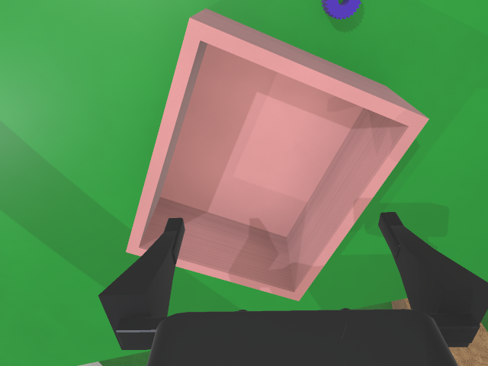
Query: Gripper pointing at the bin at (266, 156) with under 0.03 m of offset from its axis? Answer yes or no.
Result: Yes
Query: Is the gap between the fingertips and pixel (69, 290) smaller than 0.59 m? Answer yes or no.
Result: Yes
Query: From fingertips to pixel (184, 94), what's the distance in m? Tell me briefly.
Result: Around 0.081 m, I'd say.
